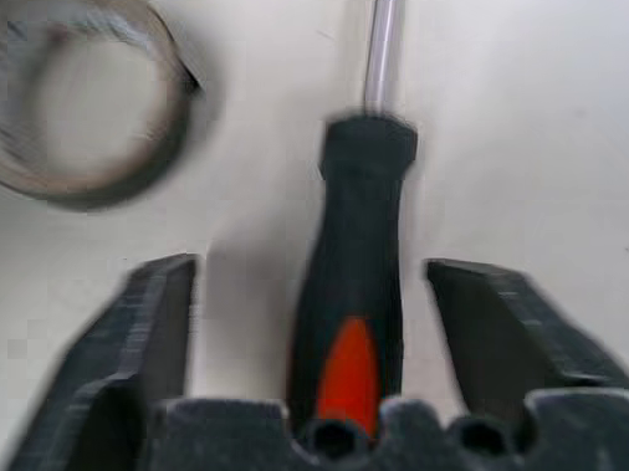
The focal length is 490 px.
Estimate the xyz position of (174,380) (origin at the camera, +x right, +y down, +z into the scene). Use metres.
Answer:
(-0.025, 0.026, 0.084)

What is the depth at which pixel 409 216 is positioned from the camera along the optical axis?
0.120m

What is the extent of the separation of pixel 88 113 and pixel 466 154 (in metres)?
0.092

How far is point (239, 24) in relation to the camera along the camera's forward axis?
0.126 meters

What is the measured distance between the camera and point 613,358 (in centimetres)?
6.8

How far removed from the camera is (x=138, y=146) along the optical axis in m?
0.113

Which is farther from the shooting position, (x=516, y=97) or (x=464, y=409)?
(x=516, y=97)

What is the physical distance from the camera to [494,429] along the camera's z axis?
0.200 feet

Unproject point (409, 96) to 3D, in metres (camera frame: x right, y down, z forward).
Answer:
(0.024, -0.035, 0.126)

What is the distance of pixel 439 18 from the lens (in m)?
0.131

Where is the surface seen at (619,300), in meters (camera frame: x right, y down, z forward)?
(0.071, 0.015, 0.118)

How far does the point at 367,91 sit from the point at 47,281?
0.293 ft

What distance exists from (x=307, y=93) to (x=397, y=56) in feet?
0.083

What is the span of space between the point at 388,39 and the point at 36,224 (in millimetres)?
97

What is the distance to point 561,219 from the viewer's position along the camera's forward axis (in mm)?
121

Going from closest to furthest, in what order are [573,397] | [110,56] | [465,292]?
[573,397] → [465,292] → [110,56]

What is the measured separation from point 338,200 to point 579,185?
0.059m

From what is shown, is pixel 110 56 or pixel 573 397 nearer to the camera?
pixel 573 397

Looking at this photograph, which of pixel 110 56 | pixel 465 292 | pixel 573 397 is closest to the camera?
pixel 573 397

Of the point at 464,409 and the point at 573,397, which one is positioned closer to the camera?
the point at 573,397

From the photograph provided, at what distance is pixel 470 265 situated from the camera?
4.12 inches

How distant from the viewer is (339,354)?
10.1 cm

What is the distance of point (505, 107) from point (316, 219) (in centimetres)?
5.5
